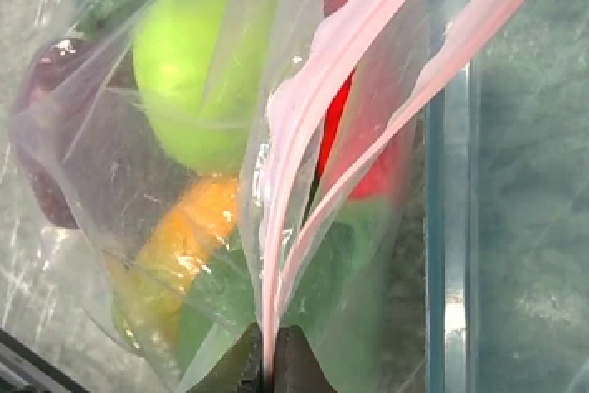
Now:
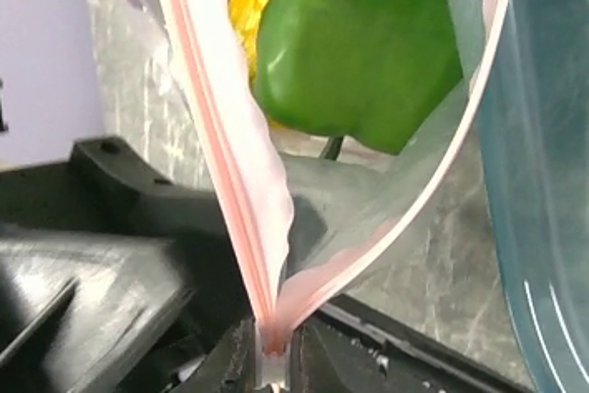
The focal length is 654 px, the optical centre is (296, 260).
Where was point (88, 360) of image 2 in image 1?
out of view
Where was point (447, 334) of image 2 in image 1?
out of view
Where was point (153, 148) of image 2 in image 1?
out of view
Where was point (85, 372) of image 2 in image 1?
out of view
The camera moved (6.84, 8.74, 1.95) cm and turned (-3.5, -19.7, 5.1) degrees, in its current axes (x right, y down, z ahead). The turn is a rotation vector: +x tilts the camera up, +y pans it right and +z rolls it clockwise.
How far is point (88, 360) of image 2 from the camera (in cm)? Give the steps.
In image 1: out of view, so can't triangulate
Depth by eye ≈ 16.3 cm
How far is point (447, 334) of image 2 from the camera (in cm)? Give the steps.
In image 1: out of view, so can't triangulate
Depth by eye ≈ 30.9 cm
